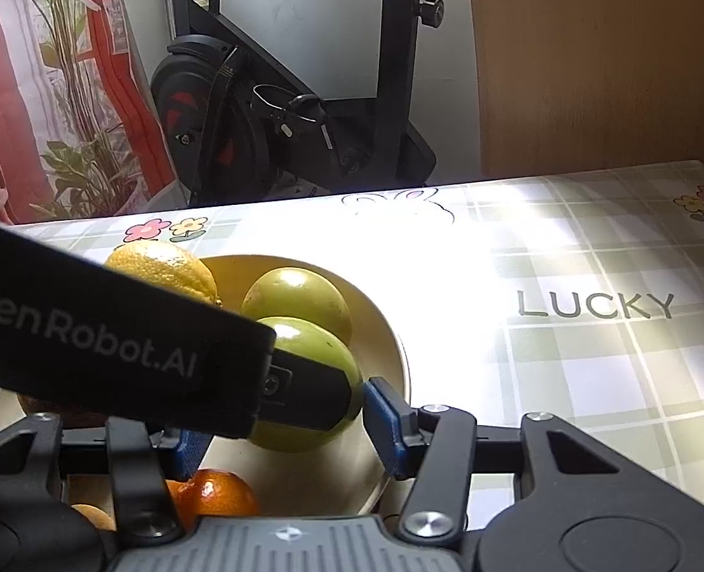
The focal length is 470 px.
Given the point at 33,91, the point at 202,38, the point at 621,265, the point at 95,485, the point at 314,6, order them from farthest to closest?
the point at 314,6 → the point at 202,38 → the point at 33,91 → the point at 621,265 → the point at 95,485

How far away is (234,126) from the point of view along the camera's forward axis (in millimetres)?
1072

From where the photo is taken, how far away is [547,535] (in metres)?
0.05

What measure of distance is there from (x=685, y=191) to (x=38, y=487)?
403mm

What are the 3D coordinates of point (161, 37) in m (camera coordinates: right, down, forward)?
(-0.551, -0.749, 1.204)

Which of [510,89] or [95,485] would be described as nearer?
[95,485]

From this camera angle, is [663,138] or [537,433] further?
[663,138]

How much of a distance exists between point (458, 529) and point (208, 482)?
0.10 meters

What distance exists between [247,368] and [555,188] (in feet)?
1.00

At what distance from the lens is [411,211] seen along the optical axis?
12.62 inches

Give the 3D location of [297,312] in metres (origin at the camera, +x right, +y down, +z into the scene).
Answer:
(-0.021, 0.010, 0.183)

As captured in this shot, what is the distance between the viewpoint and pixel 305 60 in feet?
3.89

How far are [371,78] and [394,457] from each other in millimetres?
1188

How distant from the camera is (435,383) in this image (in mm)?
198

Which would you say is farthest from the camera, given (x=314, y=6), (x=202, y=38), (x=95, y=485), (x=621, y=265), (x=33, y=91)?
(x=314, y=6)

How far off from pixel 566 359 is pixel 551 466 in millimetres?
139

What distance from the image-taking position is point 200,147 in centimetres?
116.7

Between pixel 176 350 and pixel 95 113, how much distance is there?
3.405 feet

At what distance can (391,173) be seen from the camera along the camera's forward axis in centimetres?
93.7

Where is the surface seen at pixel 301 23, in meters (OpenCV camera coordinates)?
(-0.117, -0.701, 1.129)

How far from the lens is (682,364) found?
0.587 ft

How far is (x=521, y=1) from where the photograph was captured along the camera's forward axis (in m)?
0.35

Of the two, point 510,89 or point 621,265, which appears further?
point 510,89
